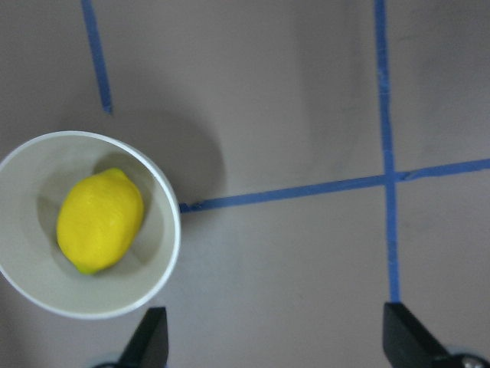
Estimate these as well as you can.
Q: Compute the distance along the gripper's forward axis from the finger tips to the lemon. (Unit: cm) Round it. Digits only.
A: 12
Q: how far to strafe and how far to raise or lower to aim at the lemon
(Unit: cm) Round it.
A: left by 12 and up by 2
